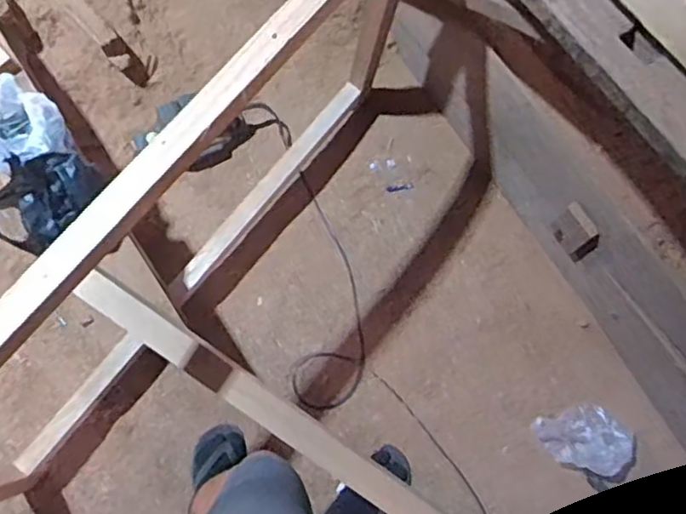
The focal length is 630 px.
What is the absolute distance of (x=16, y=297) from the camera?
30.28 inches

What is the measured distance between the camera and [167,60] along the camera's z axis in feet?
5.357

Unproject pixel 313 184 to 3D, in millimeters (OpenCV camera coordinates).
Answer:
(-74, -184, 1603)

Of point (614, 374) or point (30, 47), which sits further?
point (30, 47)

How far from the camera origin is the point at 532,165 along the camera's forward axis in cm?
129.0

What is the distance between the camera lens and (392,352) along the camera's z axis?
4.759 ft

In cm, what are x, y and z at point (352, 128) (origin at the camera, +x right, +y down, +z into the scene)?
(2.6, -33.6, 165.3)

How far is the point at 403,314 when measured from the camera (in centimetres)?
148.1

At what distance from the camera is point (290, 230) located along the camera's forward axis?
1.578 metres

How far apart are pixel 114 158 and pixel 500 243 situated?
3.148 ft

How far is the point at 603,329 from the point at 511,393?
0.773ft

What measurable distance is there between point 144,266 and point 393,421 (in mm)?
633

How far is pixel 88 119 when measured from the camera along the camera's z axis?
1547 mm

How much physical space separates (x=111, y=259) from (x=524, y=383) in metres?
0.893

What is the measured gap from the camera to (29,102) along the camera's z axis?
112.1 cm

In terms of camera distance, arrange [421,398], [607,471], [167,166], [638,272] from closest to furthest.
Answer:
[167,166] → [638,272] → [607,471] → [421,398]

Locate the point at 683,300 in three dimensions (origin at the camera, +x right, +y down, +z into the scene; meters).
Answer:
(0.578, 0.074, 1.074)

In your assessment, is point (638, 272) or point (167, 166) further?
point (638, 272)

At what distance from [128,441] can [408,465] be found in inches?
24.58

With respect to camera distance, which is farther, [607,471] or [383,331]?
[383,331]

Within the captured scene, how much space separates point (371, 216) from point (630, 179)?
1.953 ft

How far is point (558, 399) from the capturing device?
1.357m

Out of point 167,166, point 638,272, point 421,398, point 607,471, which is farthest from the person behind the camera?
point 421,398
